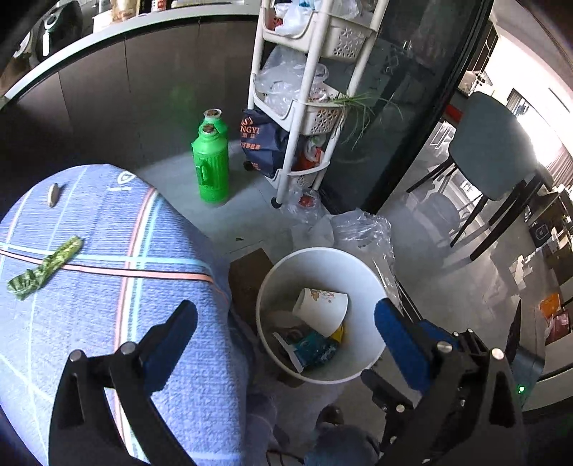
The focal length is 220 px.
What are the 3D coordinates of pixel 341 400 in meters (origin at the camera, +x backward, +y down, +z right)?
(-0.601, 0.569, 0.188)

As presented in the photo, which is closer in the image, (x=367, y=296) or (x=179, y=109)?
(x=367, y=296)

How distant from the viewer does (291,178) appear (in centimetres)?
82.6

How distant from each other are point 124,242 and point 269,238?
2.305ft

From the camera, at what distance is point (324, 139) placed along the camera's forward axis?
80.5cm

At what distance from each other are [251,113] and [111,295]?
77.3cm

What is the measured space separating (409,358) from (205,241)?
19.6cm

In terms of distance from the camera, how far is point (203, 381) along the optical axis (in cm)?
13.0

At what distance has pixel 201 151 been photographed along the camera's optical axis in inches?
26.62

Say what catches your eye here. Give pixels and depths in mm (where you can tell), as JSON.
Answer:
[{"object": "blue packet", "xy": [316, 350], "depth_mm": 383}, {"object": "green wrapper", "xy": [46, 266]}, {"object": "white bin", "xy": [358, 258]}, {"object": "chair", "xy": [495, 150]}, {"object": "tipped paper cup", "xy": [321, 310], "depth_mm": 358}, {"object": "white shelf cart", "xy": [298, 107], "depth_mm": 565}]

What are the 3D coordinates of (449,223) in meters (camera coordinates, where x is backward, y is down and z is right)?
(-1.271, -0.105, 1.156)

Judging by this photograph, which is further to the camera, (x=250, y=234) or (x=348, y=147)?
(x=250, y=234)

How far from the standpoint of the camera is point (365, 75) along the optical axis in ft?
1.754

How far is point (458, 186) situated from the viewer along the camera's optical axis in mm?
1646

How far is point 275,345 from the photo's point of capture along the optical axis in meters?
0.375

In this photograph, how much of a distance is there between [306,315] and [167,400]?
27.8 centimetres

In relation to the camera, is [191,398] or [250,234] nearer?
[191,398]

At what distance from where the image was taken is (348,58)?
47.0cm
